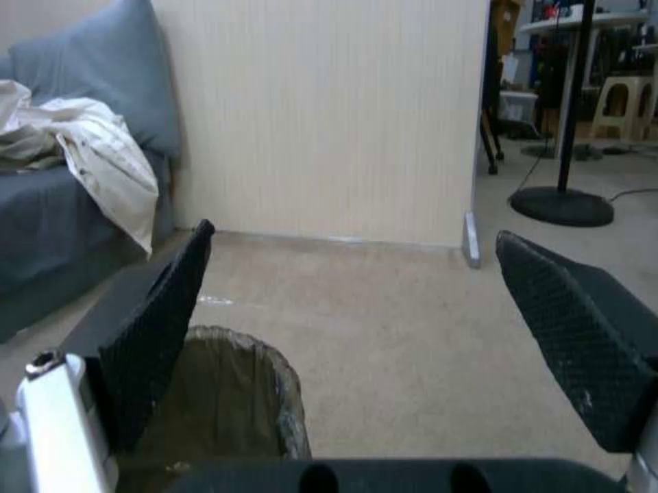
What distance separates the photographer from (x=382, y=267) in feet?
3.753

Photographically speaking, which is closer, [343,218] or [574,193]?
[343,218]

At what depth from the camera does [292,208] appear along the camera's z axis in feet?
4.367

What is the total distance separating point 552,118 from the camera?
10.760ft

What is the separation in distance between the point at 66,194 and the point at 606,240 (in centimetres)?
186.1

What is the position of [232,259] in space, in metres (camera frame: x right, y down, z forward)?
(-0.357, 0.024, 1.226)

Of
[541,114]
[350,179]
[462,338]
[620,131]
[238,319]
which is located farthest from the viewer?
[541,114]

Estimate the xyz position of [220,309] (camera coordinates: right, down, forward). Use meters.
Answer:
(-0.315, 0.127, 0.960)

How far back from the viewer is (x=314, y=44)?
45.30 inches

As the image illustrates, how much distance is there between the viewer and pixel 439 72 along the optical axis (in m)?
1.101

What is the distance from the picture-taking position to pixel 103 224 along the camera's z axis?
103.9cm

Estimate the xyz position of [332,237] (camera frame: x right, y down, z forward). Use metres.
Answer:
(0.012, -0.039, 1.329)

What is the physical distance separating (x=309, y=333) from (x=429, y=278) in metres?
0.440

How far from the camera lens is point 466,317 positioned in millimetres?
897

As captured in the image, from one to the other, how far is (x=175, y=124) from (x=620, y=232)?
71.05 inches

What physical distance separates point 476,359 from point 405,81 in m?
0.722

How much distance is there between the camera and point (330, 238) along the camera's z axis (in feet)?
4.378

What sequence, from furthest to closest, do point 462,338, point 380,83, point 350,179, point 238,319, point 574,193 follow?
point 574,193 > point 350,179 > point 380,83 > point 238,319 > point 462,338

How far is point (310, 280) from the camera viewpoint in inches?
42.80

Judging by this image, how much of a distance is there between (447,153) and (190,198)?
1.037 m

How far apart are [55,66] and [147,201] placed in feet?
1.797

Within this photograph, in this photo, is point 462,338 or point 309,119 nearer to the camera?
point 462,338

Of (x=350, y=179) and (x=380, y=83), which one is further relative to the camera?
(x=350, y=179)
